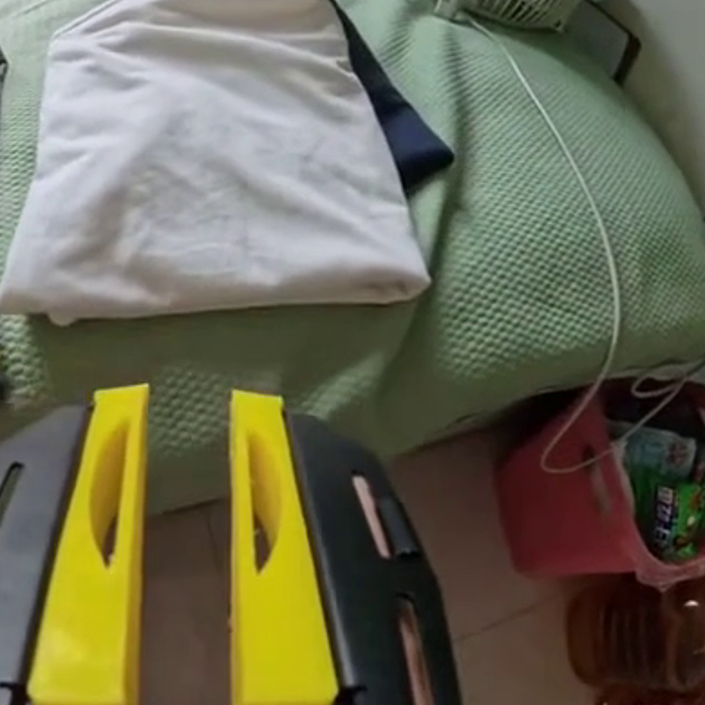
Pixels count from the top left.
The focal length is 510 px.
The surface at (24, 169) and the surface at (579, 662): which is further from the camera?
The surface at (579, 662).
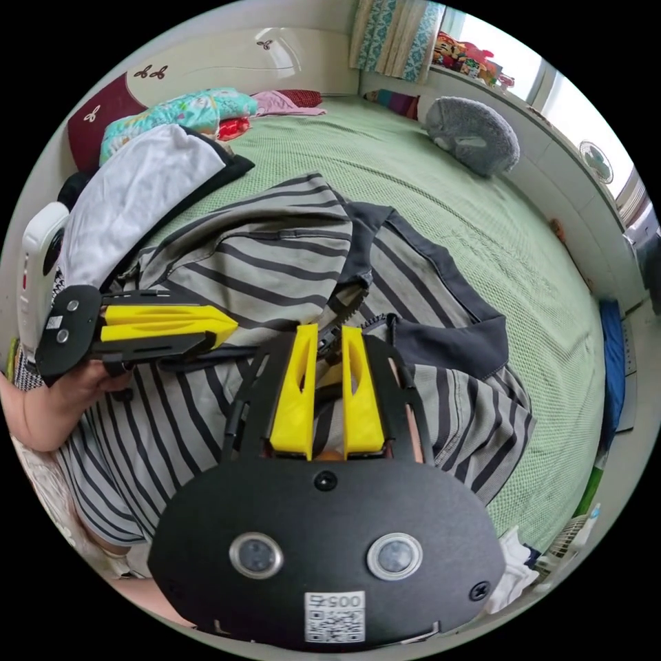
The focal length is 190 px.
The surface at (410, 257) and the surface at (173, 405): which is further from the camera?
The surface at (410, 257).
